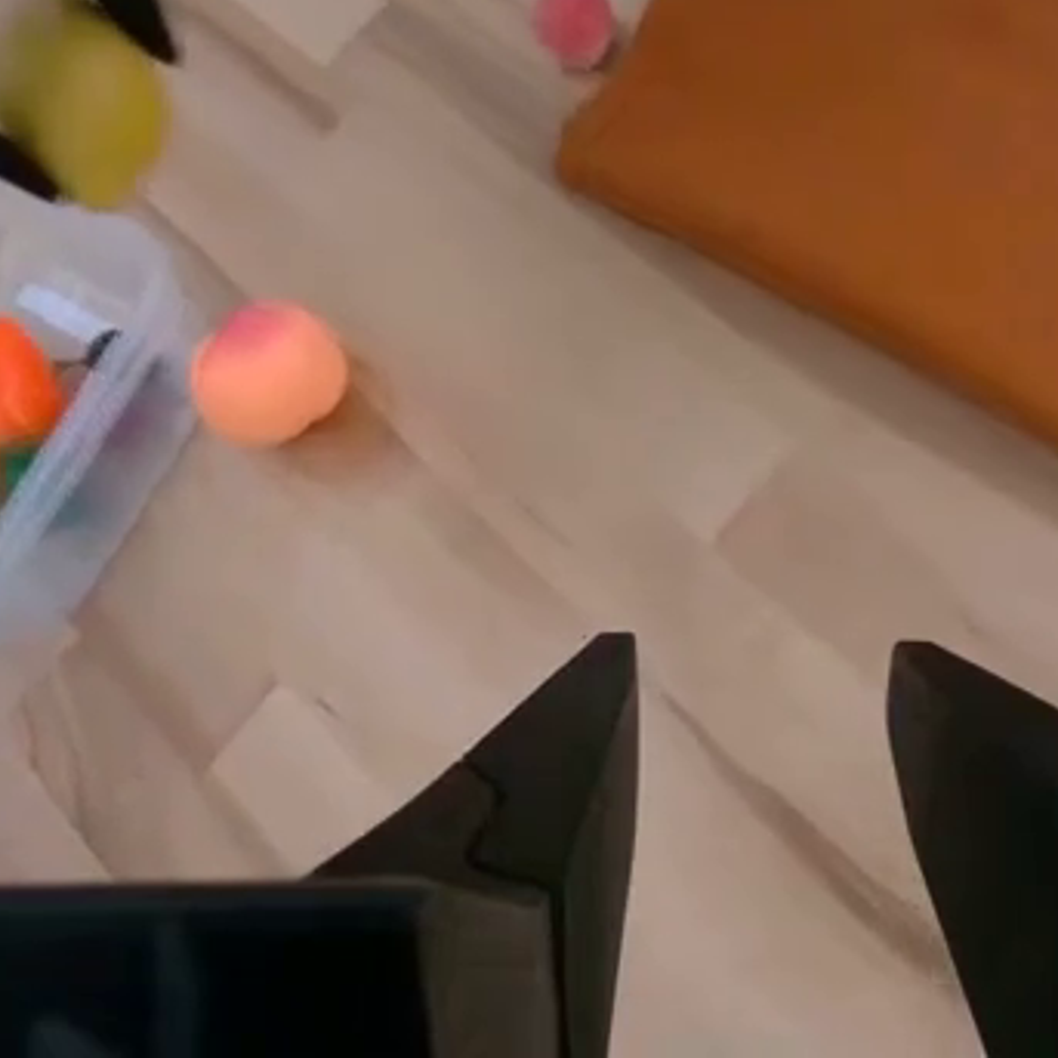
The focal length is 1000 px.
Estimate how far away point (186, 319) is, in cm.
41.3
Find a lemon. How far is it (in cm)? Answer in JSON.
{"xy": [75, 81], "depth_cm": 25.3}
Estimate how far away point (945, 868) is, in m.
0.092
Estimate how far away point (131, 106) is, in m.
0.260
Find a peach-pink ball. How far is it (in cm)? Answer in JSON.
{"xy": [272, 368], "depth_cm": 34.8}
